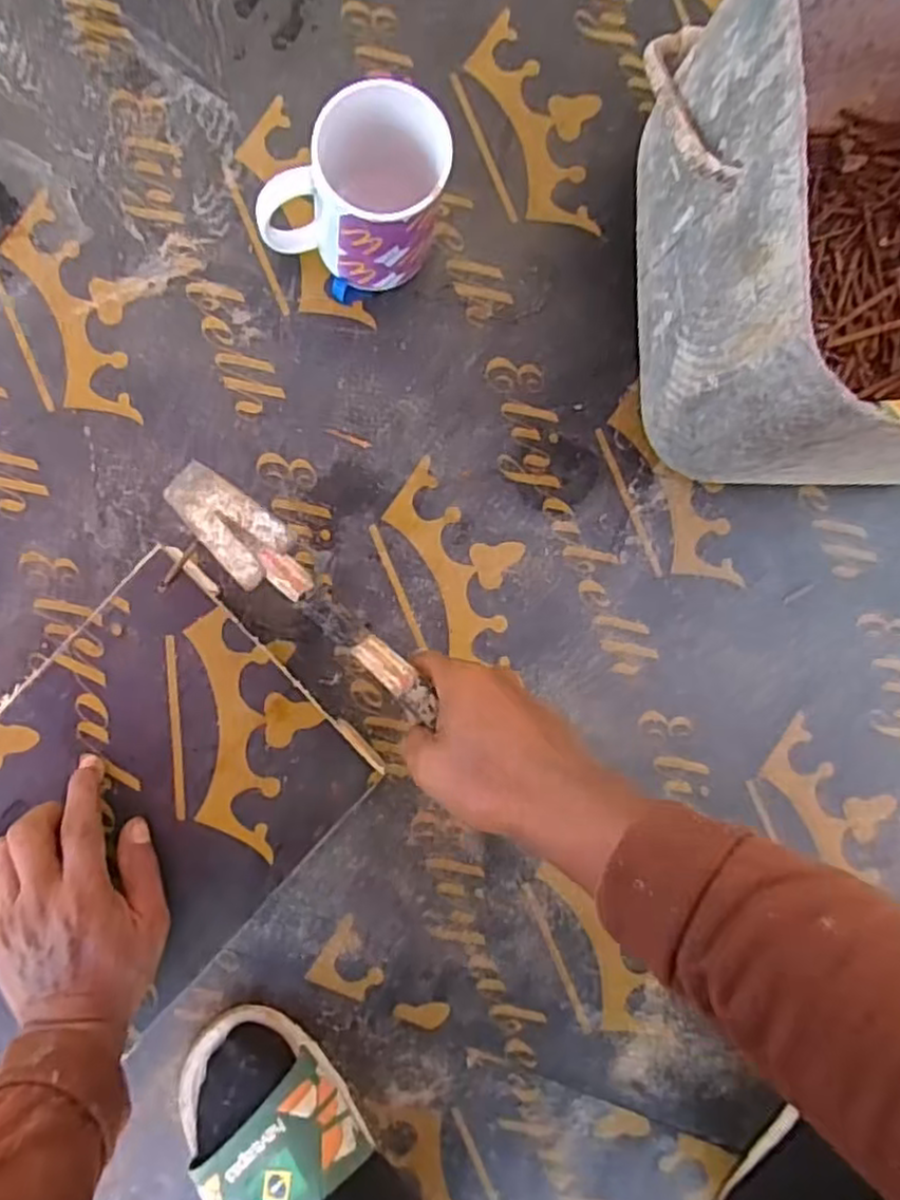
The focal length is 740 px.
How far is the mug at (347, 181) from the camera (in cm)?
47.8
